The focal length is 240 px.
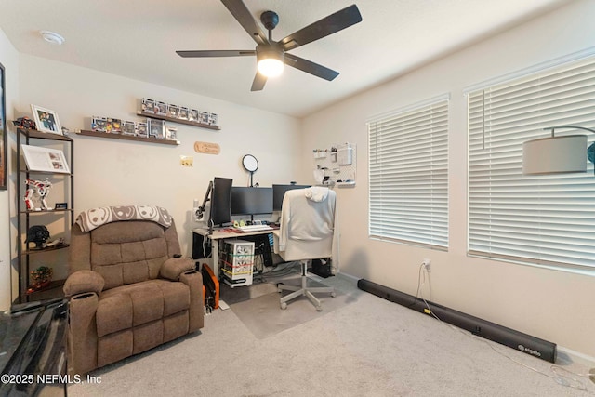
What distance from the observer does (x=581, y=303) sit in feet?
5.63

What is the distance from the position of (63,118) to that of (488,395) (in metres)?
4.22

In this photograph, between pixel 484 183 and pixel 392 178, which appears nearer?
pixel 484 183

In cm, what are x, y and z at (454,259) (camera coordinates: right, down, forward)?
(156, 61, 239)

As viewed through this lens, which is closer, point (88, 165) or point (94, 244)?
point (94, 244)

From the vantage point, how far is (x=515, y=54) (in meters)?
1.98

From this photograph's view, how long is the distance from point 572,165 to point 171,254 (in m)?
3.27

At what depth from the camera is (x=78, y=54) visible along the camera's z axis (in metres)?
2.33

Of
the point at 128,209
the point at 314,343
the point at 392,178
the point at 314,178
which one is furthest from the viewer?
the point at 314,178

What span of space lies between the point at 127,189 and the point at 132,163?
1.02ft

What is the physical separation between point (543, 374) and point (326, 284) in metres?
2.06

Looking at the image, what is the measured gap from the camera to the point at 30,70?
2.32 m

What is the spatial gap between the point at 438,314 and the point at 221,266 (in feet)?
8.06

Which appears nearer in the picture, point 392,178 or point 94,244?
point 94,244

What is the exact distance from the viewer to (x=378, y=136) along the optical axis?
10.2ft

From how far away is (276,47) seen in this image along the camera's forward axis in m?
1.76

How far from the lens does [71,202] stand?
2.46m

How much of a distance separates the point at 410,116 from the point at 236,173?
8.06 feet

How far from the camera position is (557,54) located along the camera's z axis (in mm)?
1794

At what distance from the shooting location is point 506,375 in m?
1.61

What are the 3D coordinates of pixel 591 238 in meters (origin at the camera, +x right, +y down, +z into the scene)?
(2.08, 0.28, 1.70)

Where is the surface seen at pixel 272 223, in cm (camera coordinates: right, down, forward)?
(-38, 39, 372)

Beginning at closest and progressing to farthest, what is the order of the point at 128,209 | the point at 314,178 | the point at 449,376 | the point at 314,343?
1. the point at 449,376
2. the point at 314,343
3. the point at 128,209
4. the point at 314,178
